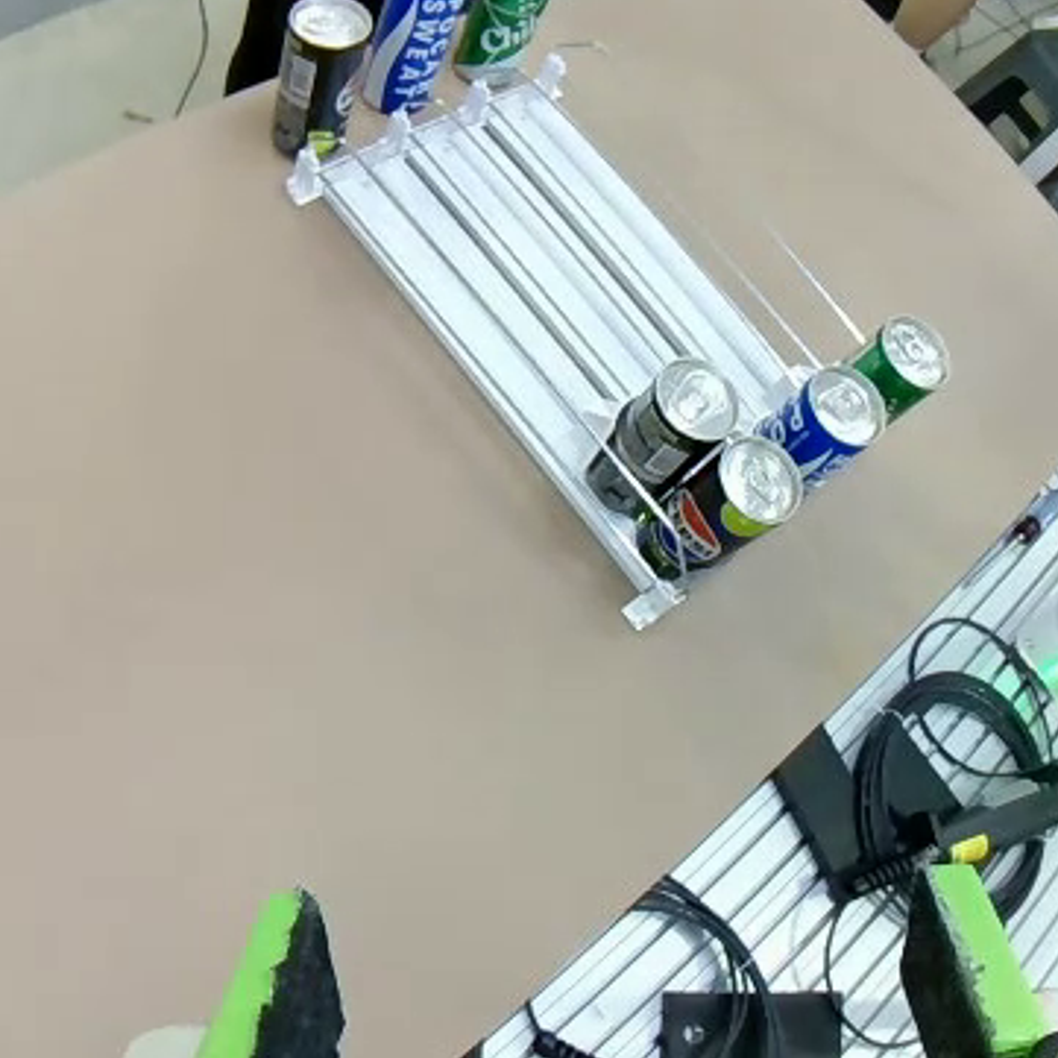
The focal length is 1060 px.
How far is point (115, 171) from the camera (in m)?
0.63
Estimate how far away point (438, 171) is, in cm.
70.4
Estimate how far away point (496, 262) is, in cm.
69.8
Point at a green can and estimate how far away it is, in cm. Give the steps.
Pixel: (907, 361)
Edges: (882, 328), (926, 394)
Apparent span = sqrt((926 - 882)^2 + (394 - 328)^2) = 79 px
Physical span: about 4.8 cm
Depth = focal length * physical span / apparent span = 1060 * 4.8 / 79 = 64.4 cm
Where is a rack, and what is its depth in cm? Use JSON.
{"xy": [534, 259], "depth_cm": 70.9}
